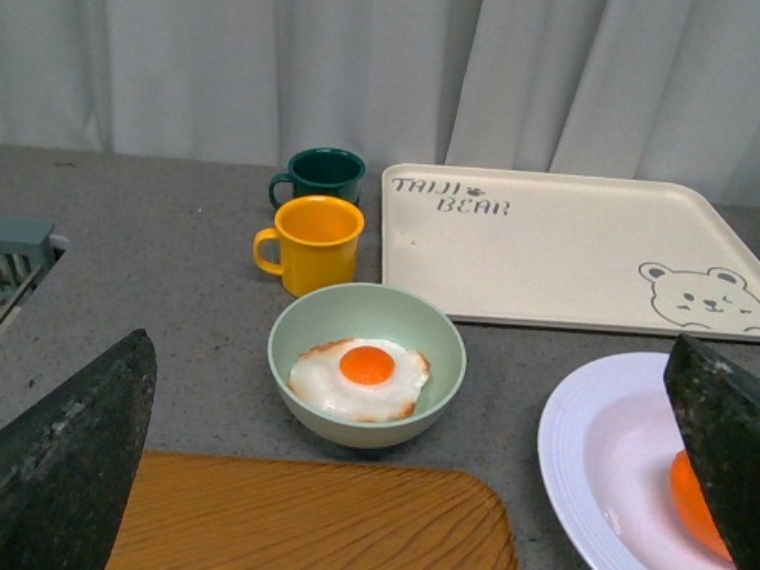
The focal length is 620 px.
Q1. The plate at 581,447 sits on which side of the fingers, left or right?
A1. Right

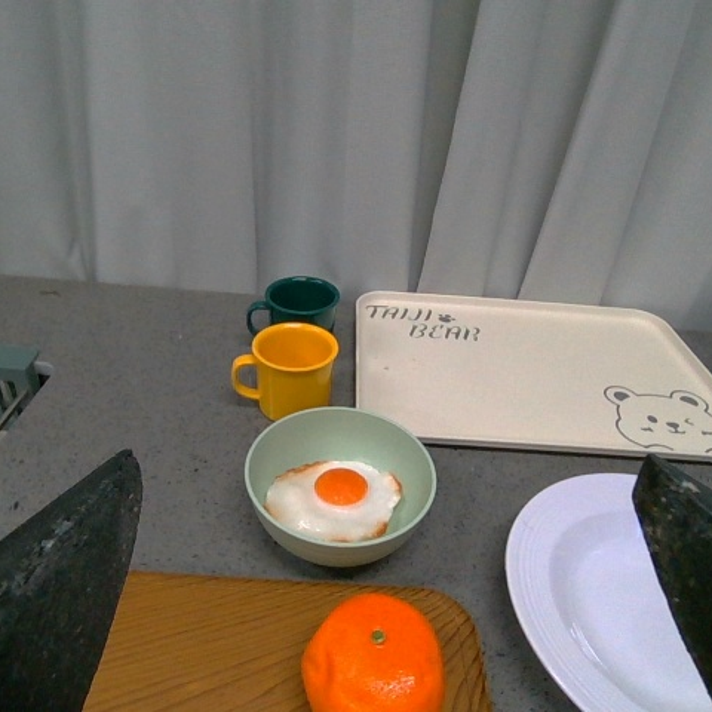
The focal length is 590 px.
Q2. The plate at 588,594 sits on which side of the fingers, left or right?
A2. Right

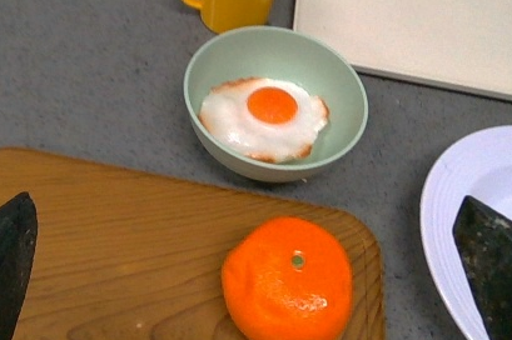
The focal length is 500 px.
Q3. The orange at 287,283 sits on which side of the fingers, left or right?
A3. Right

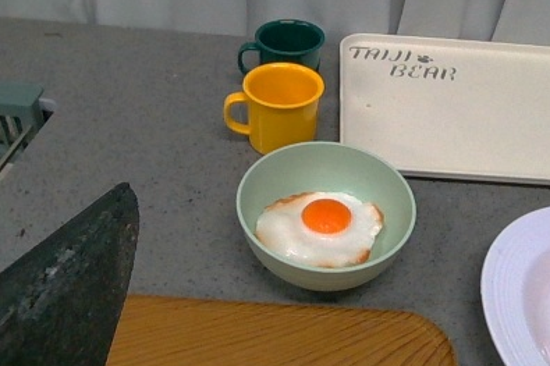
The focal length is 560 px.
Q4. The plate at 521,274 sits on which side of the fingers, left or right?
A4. Right

